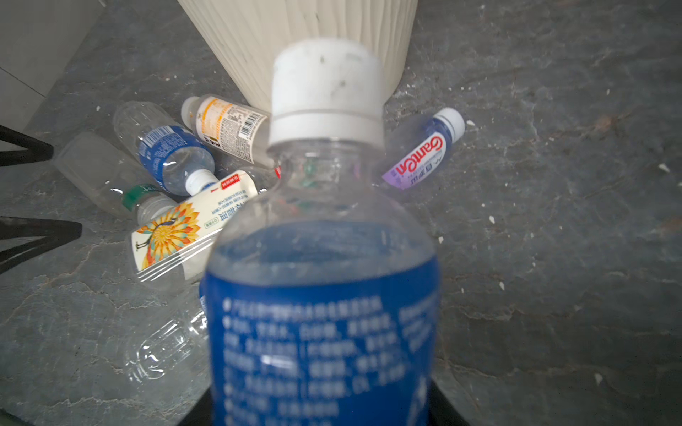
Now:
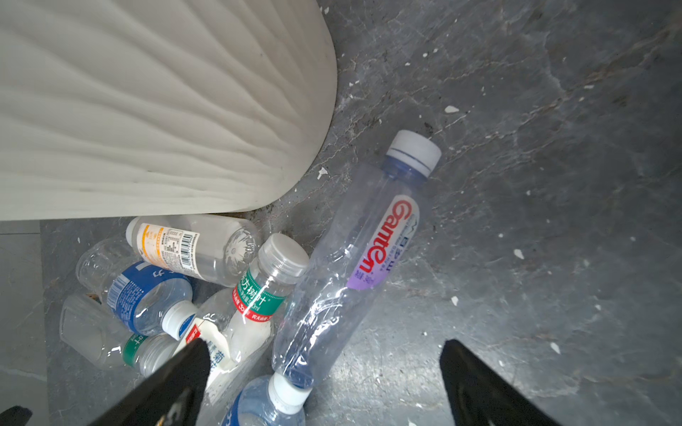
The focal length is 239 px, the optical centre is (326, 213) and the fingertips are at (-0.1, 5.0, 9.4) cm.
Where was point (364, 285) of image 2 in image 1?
[394, 182]
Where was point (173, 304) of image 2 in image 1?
[199, 168]
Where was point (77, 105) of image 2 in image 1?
out of view
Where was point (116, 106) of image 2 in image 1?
out of view
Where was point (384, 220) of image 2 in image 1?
[423, 144]
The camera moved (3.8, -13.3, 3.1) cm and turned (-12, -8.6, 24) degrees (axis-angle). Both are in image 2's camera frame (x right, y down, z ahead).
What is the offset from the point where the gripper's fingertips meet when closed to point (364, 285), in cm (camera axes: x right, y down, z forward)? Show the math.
Same point in image 1: (394, 182)
Lens distortion: small
With the camera's turn undone = (394, 182) rotated by (12, 8.6, -24) degrees = (407, 90)
Shift in y = 90 - 285 = -195 px
Pixels from centre = 90 - 213 = -123 px
Depth = (focal length * move down - pixels from centre * move ahead) / shift = (239 * (-13.3) - (-123) * 3.1) / (-195) = (-3178.7 - (-381.3)) / (-195) = -2797.4 / (-195) = 14.3 cm
Right of the camera ~ 2.3 cm
Down from the camera ~ 4.1 cm
Offset = (right, down, depth) - fingertips = (2.3, 4.1, 14.3) - (-0.1, 5.0, 9.4) = (2.4, -0.9, 4.9) cm
Between the fingers? no
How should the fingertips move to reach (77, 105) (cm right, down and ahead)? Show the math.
Same point in image 1: out of view, so can't triangulate
Estimated depth ~ 7.6 cm
Right of the camera ~ -7.9 cm
Down from the camera ~ -3.2 cm
Offset = (right, down, depth) - fingertips = (-7.9, -3.2, 7.6) - (-0.1, 5.0, 9.4) = (-7.8, -8.2, -1.8) cm
Between the fingers? no
